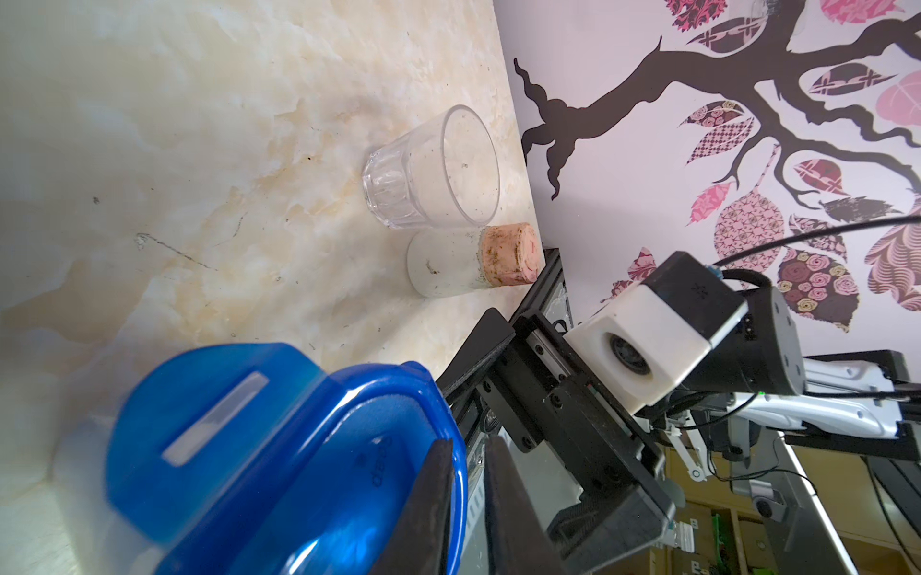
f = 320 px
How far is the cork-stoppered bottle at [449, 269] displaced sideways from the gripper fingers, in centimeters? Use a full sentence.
The side-to-side move that centers the gripper on the cork-stoppered bottle at [449, 269] is 1.3 centimeters left.
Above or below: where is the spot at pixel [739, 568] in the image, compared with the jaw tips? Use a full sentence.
The spot at pixel [739, 568] appears below the jaw tips in the image.
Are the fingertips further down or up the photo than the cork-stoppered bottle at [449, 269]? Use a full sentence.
The fingertips are further down in the photo.
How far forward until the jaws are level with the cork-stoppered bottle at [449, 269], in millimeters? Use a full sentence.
Depth-wise, along the approach, the cork-stoppered bottle at [449, 269] lies in front of the fingers by 191 millimeters.
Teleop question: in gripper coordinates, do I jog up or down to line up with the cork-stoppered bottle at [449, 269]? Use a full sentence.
For pointing at the cork-stoppered bottle at [449, 269], the required vertical shift in the end effector's frame is down.
